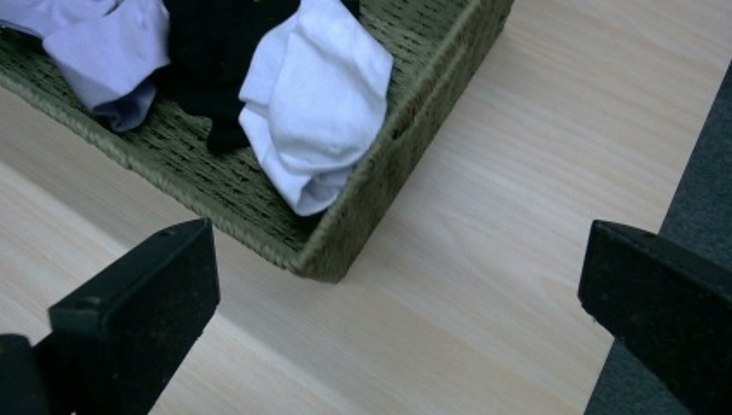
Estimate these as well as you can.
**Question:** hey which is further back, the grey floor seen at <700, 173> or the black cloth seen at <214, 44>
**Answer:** the grey floor

